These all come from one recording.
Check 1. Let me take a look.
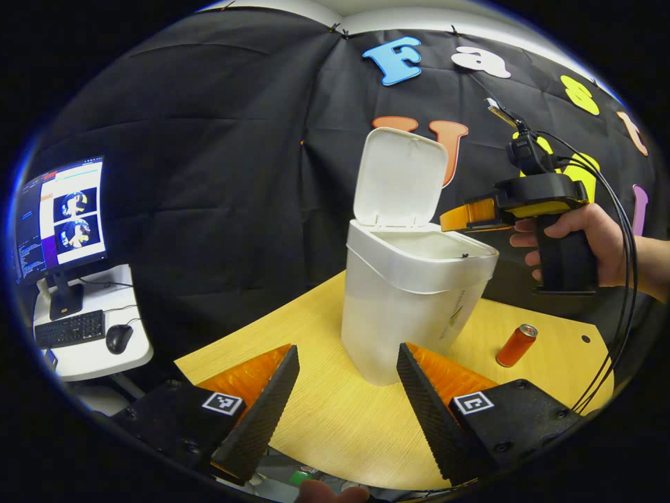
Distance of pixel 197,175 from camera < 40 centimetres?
No.
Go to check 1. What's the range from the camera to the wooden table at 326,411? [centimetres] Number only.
25.8
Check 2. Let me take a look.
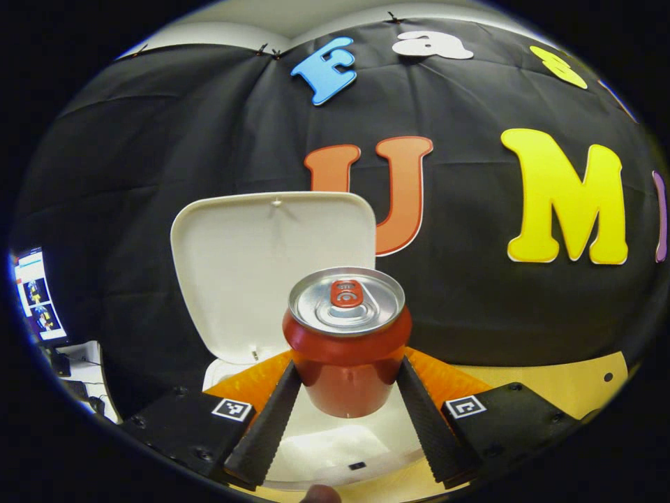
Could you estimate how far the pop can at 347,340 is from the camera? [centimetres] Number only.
8.5
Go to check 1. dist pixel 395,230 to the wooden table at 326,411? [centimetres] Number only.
36.6
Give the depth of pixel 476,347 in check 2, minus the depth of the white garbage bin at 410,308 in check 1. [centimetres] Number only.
14.6
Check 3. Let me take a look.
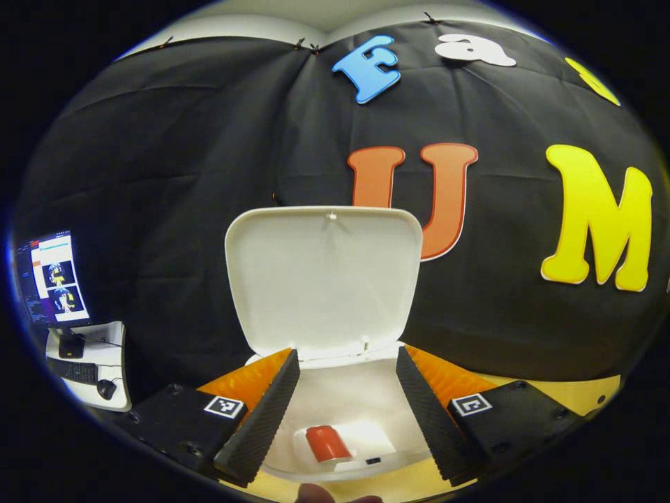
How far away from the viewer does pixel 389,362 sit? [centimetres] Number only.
23.4
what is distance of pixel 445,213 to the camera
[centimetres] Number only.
39.9
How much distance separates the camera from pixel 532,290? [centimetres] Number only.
29.0
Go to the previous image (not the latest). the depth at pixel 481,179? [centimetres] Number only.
33.0
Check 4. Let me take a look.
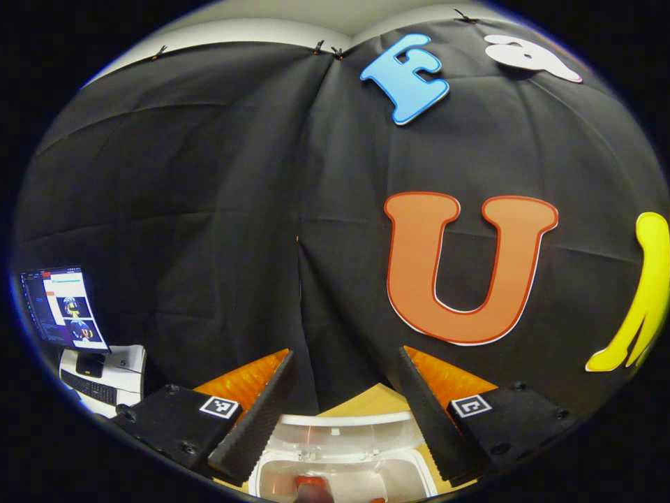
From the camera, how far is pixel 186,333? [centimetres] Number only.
55.8
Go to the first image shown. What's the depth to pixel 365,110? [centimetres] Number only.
62.7
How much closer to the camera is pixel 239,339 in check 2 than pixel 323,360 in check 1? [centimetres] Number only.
18.8
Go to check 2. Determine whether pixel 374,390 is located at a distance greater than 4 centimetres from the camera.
Yes.
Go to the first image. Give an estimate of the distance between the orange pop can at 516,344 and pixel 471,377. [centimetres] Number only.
40.5
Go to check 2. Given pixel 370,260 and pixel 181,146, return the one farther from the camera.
pixel 181,146
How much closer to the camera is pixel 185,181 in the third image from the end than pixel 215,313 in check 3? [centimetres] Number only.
13.9
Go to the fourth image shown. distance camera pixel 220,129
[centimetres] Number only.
46.1
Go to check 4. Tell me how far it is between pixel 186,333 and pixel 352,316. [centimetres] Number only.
54.2
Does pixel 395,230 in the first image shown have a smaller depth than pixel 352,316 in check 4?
Yes.
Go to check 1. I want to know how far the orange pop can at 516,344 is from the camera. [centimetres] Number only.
30.7
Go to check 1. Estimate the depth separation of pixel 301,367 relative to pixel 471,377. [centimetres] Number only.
26.8
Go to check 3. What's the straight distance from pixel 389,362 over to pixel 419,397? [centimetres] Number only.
16.3
